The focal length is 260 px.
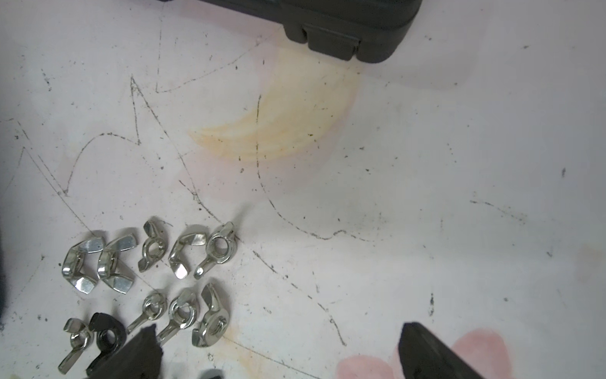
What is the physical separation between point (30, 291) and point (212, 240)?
0.524 ft

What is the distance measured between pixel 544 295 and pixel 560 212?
0.150 feet

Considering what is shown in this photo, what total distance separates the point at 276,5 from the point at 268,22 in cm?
4.8

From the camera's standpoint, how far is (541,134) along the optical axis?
169 millimetres

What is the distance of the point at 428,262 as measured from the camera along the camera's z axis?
168 millimetres

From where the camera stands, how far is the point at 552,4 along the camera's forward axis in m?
0.173

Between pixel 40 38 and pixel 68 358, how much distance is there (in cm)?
23.7

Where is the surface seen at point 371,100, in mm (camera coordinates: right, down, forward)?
(44, -54, 176)

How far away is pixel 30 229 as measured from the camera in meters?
0.186

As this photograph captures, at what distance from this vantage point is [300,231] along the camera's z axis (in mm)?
174

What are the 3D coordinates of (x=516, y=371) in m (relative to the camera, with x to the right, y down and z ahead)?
(0.122, 0.098, 0.162)

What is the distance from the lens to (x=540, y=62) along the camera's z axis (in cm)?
17.2

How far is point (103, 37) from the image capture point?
191 millimetres

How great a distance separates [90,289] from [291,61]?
0.212 meters

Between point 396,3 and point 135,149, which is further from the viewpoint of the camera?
point 135,149

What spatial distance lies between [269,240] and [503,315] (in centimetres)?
14.5

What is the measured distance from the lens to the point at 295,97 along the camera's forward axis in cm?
17.9

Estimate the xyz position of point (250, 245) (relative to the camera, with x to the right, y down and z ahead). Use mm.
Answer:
(-37, 36, 175)

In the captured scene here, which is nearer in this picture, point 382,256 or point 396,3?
point 396,3

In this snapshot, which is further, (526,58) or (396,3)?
(526,58)

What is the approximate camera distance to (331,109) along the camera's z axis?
17.7 centimetres
